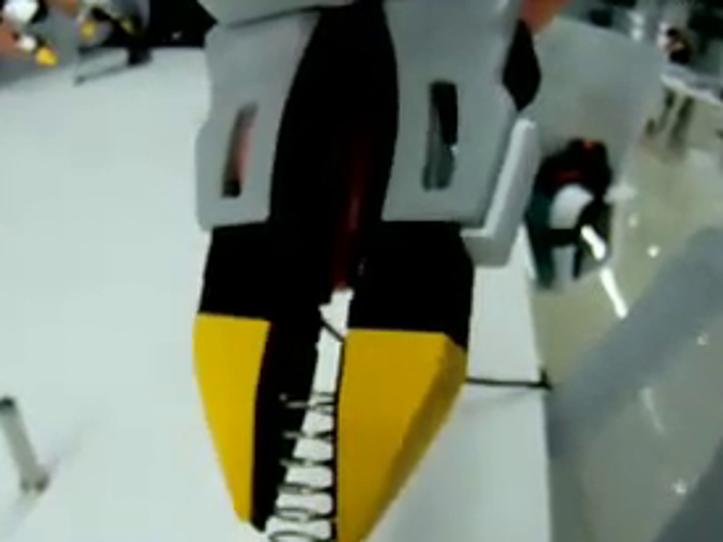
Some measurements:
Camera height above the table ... 229 millimetres
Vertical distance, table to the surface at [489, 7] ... 229 millimetres
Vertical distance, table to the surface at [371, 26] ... 220 millimetres
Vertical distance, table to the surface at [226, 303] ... 160 millimetres
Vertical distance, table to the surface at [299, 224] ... 175 millimetres
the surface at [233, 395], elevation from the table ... 147 millimetres
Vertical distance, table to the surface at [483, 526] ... 0 millimetres
